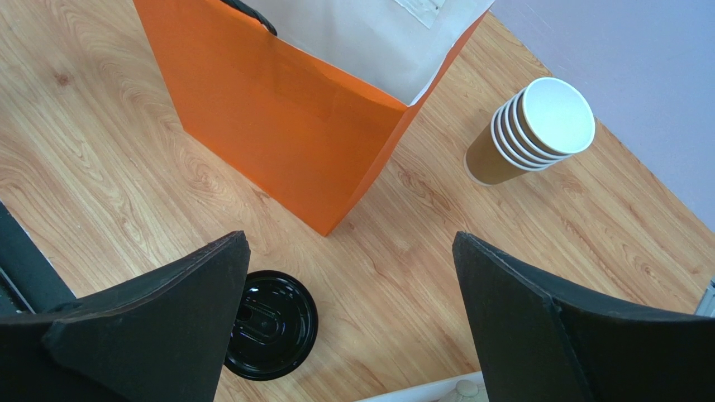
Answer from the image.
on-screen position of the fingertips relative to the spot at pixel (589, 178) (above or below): Below.
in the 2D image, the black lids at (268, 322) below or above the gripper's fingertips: Below.
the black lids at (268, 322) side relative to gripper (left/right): Left.
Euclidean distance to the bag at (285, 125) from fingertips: 13.3 centimeters.
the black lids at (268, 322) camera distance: 31.9 centimeters.
